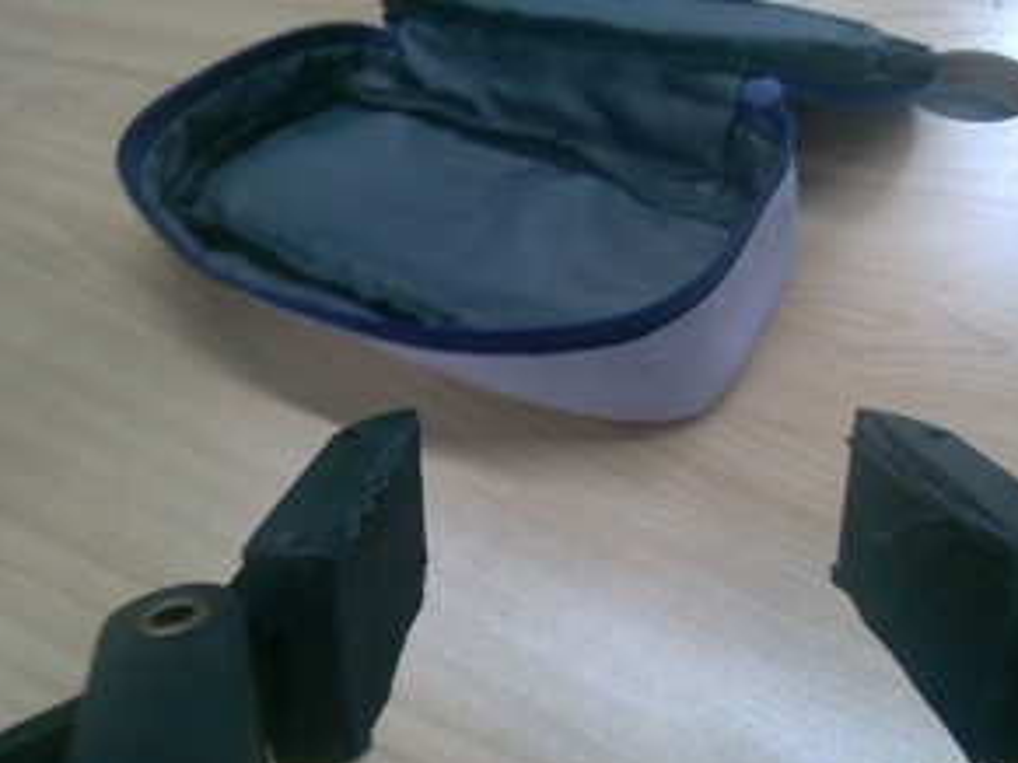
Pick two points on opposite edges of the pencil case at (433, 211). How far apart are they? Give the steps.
Real size: about 20.0 cm
Opposite edges: (141, 211), (795, 211)
Size in the image = 795 - 141 = 654 px
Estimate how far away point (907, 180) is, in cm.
25.8
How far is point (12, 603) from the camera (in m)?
0.198
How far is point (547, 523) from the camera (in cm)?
19.4
